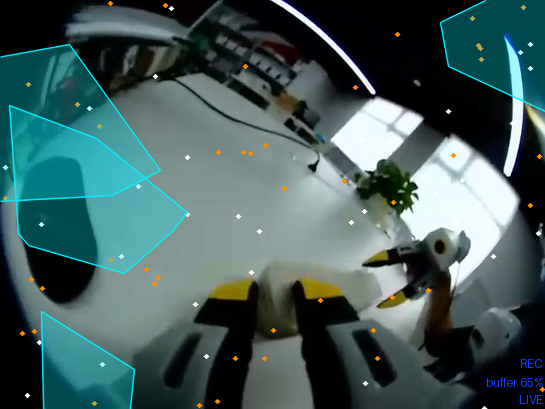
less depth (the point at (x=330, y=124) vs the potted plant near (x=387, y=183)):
the potted plant near (x=387, y=183)
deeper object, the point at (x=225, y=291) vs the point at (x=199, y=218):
the point at (x=199, y=218)
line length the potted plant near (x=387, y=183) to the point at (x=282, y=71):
4468mm
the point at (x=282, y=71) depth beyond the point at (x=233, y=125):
3415mm
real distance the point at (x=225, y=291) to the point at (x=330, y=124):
4942mm
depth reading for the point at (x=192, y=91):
334mm
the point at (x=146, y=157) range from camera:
139mm
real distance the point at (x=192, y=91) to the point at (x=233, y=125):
145mm
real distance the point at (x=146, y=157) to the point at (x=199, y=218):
87mm
